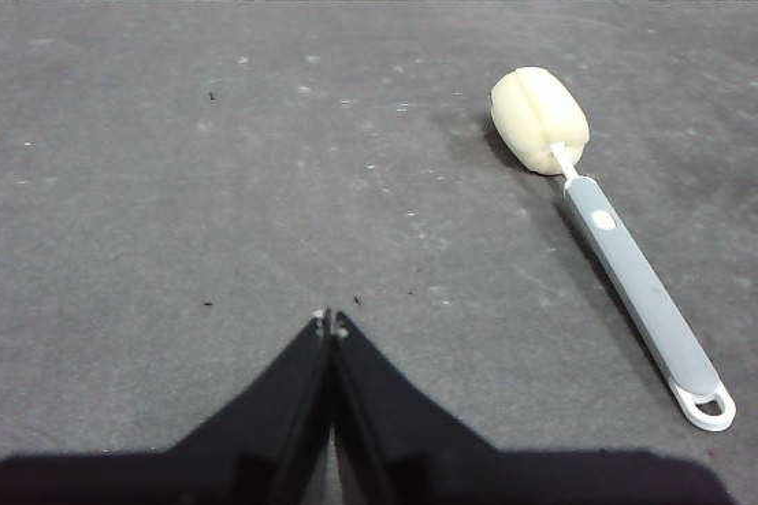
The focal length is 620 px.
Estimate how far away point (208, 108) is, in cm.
49.0
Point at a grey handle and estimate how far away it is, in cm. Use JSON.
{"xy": [680, 356], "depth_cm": 27.0}
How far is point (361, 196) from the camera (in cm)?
39.3
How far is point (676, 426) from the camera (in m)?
0.256
